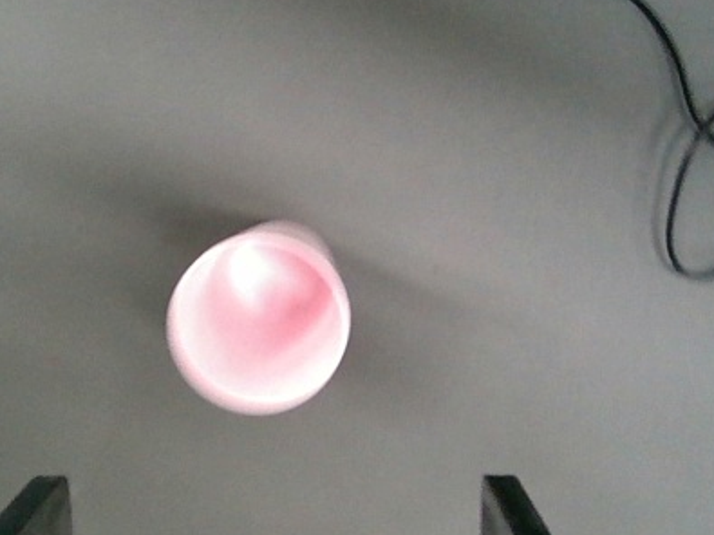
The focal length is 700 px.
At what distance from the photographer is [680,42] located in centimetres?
35.1

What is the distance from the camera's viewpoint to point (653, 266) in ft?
1.238

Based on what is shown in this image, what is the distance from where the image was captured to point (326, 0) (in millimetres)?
344

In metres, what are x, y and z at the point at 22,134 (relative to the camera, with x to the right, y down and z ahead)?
(-0.177, -0.071, 0.357)

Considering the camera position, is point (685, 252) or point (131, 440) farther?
point (131, 440)

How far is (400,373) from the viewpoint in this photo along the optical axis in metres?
0.391

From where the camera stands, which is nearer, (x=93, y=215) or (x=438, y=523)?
(x=93, y=215)

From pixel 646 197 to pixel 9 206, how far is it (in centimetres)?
33.7

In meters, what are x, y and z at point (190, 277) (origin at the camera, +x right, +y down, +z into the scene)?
(-0.073, 0.004, 0.303)

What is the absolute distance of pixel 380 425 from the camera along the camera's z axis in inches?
15.69

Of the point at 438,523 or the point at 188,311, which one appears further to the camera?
the point at 438,523

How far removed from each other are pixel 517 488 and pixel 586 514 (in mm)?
303

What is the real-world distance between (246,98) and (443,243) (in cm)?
12.7

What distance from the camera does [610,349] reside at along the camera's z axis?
0.388 meters

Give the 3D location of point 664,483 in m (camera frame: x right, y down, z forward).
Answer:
(0.172, 0.122, 0.407)

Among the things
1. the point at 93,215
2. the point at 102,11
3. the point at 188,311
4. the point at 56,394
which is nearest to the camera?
the point at 188,311

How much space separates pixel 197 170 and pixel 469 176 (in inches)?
5.56

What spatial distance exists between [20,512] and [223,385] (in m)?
0.172

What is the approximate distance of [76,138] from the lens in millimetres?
358

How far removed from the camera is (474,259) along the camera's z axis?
0.376 meters

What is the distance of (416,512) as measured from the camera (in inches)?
16.21

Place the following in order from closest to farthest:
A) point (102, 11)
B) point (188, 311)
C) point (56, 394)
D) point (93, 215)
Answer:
point (188, 311), point (102, 11), point (93, 215), point (56, 394)

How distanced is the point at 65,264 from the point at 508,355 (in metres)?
0.248
